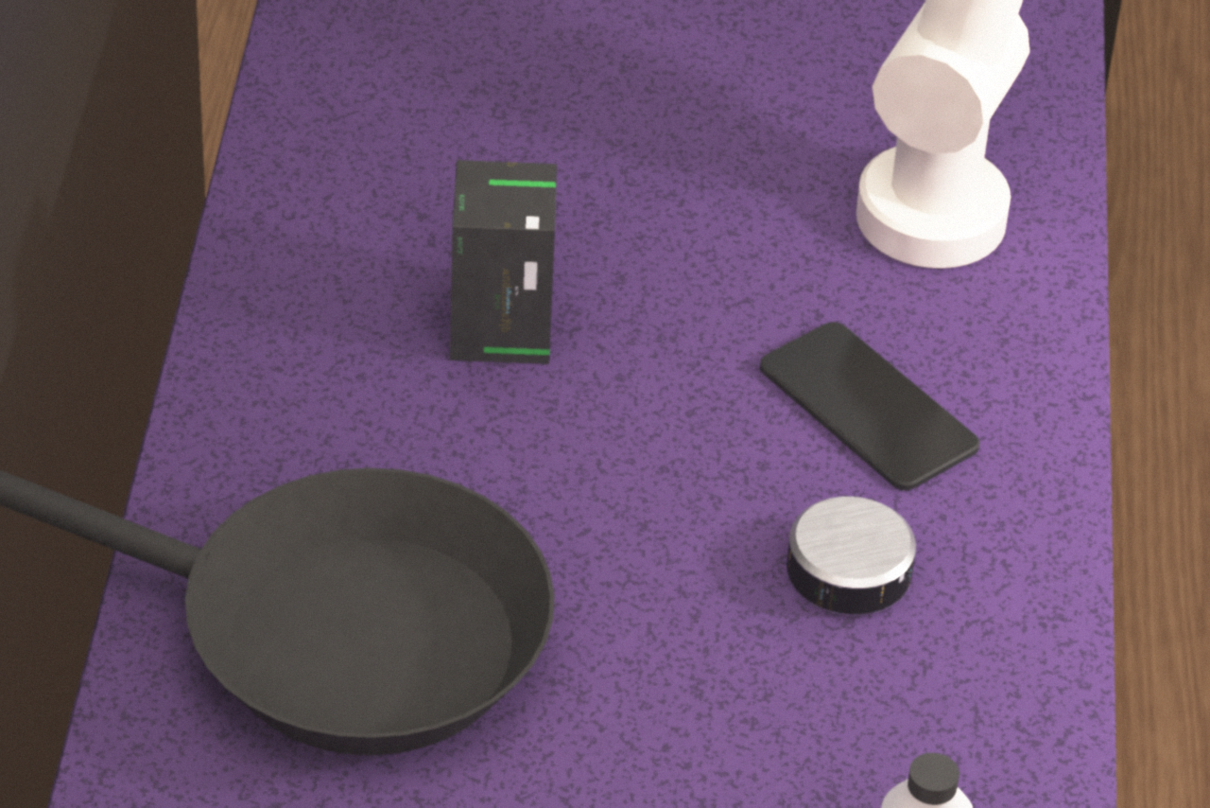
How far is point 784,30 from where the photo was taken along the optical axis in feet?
9.496

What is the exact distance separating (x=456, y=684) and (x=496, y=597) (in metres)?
0.082

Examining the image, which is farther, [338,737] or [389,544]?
[389,544]

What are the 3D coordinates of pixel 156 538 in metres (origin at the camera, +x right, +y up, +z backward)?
(-0.295, -0.089, -2.394)

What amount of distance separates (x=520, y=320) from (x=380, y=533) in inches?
8.04

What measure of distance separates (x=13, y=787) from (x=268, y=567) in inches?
19.71

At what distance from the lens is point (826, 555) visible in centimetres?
242.9

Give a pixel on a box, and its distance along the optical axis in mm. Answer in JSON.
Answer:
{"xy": [502, 261], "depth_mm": 2535}

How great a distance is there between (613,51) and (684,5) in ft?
0.277

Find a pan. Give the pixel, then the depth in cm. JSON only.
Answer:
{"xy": [349, 602], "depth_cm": 242.3}

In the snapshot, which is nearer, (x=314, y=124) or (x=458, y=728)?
(x=458, y=728)

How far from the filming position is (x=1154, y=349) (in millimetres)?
3976

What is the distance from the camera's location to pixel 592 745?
2347mm

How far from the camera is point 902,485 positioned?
8.272ft

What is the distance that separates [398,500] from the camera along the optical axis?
245.9 centimetres

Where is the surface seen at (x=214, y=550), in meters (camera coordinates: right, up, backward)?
(-0.258, -0.096, -2.402)

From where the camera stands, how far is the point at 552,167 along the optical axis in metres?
2.563

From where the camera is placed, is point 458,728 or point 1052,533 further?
point 1052,533

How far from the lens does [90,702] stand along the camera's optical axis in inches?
92.71
